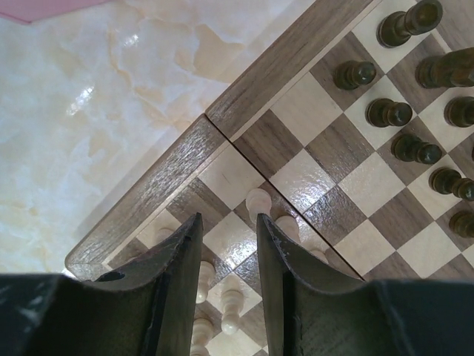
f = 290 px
[request] How is the dark pawn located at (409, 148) positioned relative to the gripper's fingertips? Answer with x, y, z in inches, where the camera axes are x right, y down, z forward.
[reply] (3.8, -1.5, 0.3)
